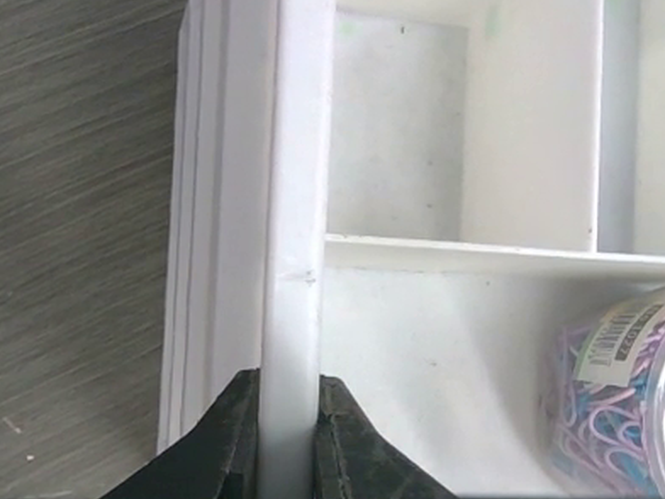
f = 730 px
Question: I need to know: is the point at (x=17, y=228) over 10 in from the camera? Reply YES or NO.
Answer: YES.

Question: If you stretched a string from the point at (x=122, y=173) straight to the point at (x=251, y=486), how long would it be?
Answer: 11.1 in.

Question: Nearer to camera: the point at (x=122, y=173), or the point at (x=251, y=486)?
Answer: The point at (x=251, y=486).

Question: Between the point at (x=606, y=414) and the point at (x=129, y=199), which is nearer the lens?
Answer: The point at (x=606, y=414).

Question: Please estimate how far the point at (x=129, y=199) lies from the point at (x=122, y=413).
Answer: 4.2 in.

Question: Is the point at (x=75, y=41) nearer than 9.6 in to the camera or not? Reply YES or NO.
Answer: NO.

Question: please estimate depth for the point at (x=122, y=413)
Answer: 13.9 in.

Question: How long would a straight line from the point at (x=606, y=414) to the point at (x=17, y=228) be?
Answer: 11.1 in.

